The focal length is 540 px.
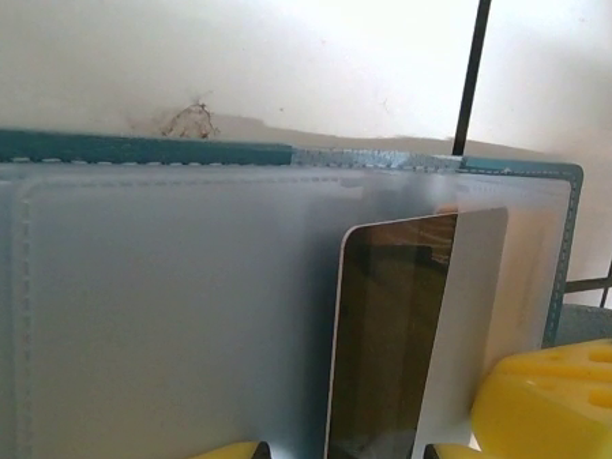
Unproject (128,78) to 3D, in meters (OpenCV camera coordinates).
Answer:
(-0.023, -0.020, 0.073)

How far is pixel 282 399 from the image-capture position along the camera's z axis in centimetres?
9.0

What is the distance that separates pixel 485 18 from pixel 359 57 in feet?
0.122

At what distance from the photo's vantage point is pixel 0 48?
2.53 inches

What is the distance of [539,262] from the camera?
132 millimetres

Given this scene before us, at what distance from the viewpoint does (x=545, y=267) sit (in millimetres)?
135

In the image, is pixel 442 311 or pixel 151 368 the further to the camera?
pixel 442 311

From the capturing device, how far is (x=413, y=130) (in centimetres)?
10.8

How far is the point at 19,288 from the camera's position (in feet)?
0.203

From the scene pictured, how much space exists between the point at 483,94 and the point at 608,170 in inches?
2.90

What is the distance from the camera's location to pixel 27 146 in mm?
66

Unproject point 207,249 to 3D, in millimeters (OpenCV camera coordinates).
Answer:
(-13, 3, 75)

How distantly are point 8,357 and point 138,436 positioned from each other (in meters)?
0.021

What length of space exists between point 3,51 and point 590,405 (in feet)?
0.364

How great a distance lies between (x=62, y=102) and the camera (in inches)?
2.72

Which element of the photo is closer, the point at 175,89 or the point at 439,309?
the point at 175,89

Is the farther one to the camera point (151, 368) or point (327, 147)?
point (327, 147)

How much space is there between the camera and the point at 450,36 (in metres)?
0.109

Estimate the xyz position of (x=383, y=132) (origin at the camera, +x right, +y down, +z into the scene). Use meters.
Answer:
(0.015, -0.018, 0.103)

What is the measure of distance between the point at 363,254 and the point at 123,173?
0.039m

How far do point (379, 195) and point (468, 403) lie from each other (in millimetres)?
62
